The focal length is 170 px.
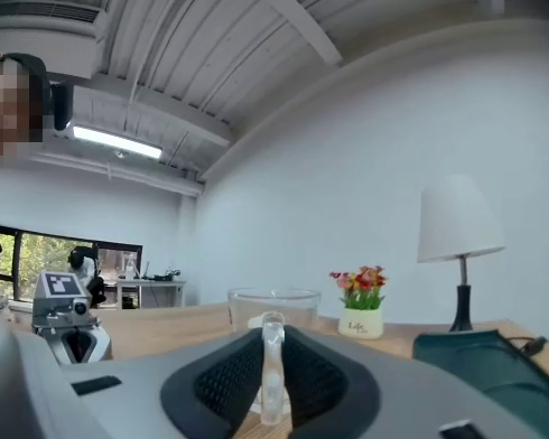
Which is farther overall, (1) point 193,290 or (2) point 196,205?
(2) point 196,205

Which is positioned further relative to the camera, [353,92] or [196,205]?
[196,205]

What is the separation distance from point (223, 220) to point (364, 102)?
204.0 centimetres

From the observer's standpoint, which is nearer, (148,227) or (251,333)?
(251,333)

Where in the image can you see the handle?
(273,371)

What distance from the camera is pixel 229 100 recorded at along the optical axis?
1.973 metres

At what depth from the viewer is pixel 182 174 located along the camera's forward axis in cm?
319.9

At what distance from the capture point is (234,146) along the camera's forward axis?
2.284 meters

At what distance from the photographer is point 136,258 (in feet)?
8.179

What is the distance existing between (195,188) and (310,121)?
2.381 m

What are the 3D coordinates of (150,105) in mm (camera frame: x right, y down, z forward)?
(-1430, -1391, 1571)

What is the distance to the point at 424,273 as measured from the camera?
2.414 feet

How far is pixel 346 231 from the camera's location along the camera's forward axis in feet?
3.661

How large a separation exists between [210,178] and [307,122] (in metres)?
1.964

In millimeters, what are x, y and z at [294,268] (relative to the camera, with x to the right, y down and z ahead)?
(163, 398, 1345)

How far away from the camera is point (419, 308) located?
0.696m

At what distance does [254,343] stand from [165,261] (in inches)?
136.62

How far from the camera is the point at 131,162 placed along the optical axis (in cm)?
233.6
